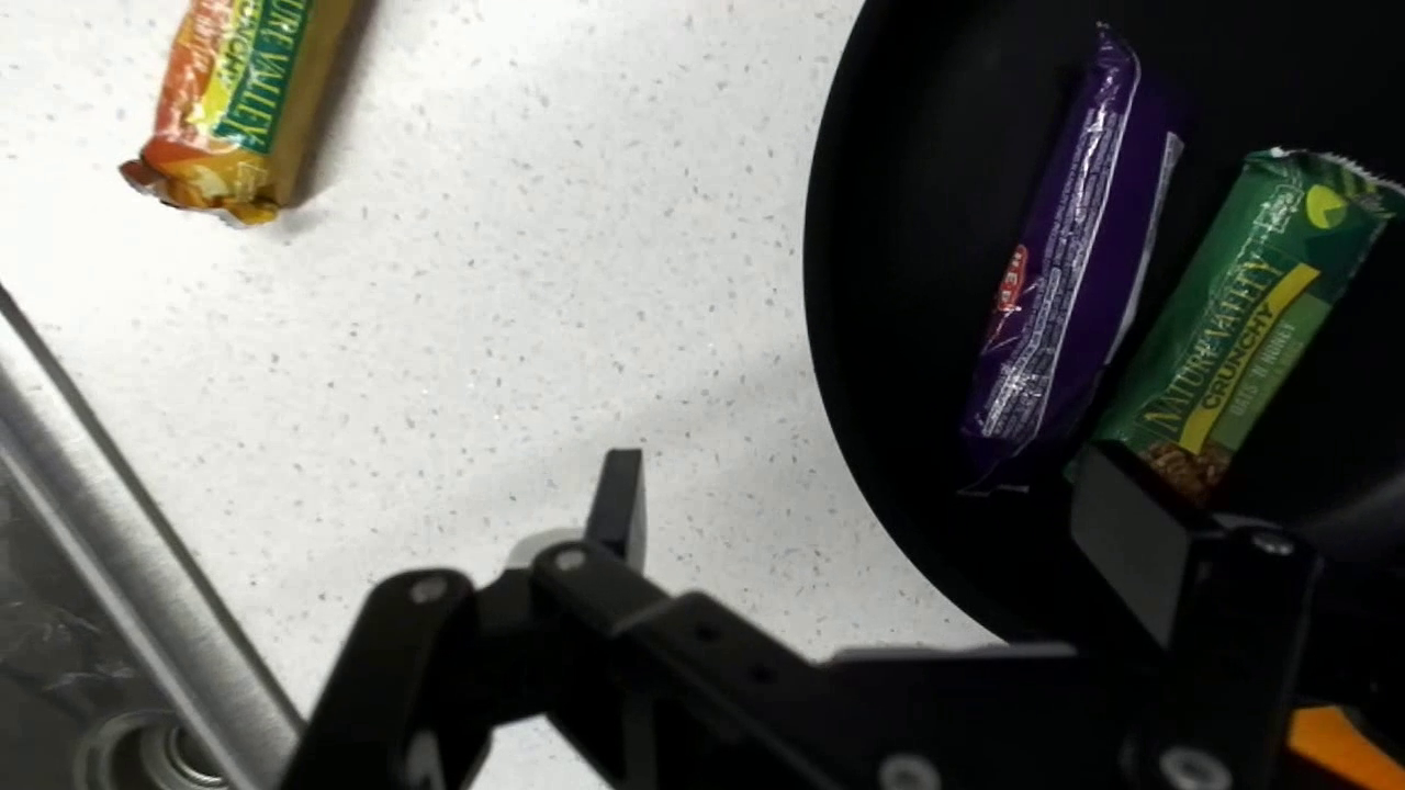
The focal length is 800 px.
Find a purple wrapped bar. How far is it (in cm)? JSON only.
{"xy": [1069, 273], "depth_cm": 24.2}
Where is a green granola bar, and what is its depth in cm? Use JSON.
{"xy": [1236, 318], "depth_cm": 24.5}
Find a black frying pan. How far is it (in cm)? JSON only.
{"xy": [899, 329], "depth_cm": 27.1}
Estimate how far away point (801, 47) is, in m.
0.256
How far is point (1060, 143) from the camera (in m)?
0.240
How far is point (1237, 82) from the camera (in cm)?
25.1
